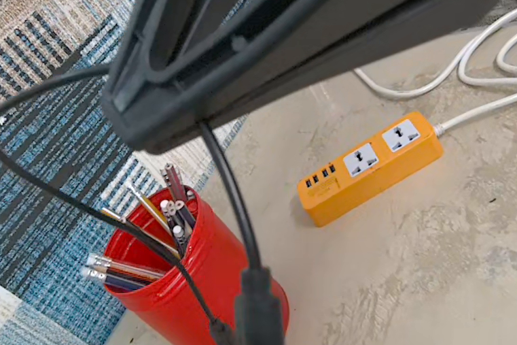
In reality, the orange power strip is 55 mm wide.
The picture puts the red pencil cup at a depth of 358 mm.
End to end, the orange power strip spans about 156 mm.
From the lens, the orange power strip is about 482 mm away.
